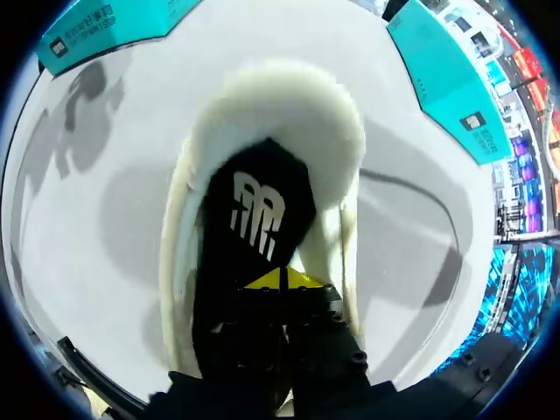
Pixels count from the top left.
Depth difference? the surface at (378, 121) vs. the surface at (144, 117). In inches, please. 2.5 in
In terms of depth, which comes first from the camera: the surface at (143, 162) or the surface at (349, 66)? the surface at (143, 162)
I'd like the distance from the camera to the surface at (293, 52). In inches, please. 6.9 in
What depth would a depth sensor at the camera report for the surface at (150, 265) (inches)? 4.8 in
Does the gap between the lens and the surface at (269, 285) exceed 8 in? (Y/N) N
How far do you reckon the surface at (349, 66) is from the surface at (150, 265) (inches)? 12.7 in
